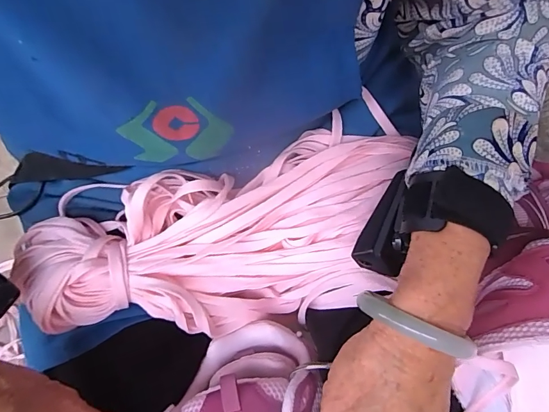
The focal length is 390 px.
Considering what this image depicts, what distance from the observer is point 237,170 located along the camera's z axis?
31.3cm

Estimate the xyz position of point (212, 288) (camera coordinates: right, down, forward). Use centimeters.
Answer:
(-4.4, 6.4, 30.6)

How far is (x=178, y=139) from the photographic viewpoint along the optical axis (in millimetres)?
253

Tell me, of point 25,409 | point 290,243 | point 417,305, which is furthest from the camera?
point 290,243

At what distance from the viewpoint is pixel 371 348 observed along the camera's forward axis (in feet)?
0.583

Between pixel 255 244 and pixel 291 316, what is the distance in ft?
0.268

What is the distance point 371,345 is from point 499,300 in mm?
110

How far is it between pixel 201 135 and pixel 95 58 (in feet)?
0.226

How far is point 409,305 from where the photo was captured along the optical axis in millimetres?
173

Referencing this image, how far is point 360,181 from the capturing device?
11.57 inches

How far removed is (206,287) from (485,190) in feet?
0.697

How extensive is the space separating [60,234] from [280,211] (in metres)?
0.155

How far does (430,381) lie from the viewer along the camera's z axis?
0.556ft

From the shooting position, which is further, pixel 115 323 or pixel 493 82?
pixel 115 323

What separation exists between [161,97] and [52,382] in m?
0.179

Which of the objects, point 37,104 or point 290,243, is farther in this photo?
point 290,243

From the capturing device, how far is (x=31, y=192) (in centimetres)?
36.8

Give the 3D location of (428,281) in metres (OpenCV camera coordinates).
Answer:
(0.074, 0.036, 0.172)

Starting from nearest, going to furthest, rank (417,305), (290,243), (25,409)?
1. (417,305)
2. (25,409)
3. (290,243)

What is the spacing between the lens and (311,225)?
282mm

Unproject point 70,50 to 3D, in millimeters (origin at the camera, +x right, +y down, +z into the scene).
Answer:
(-87, -68, 196)

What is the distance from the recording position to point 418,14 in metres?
0.246

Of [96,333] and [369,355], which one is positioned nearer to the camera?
[369,355]
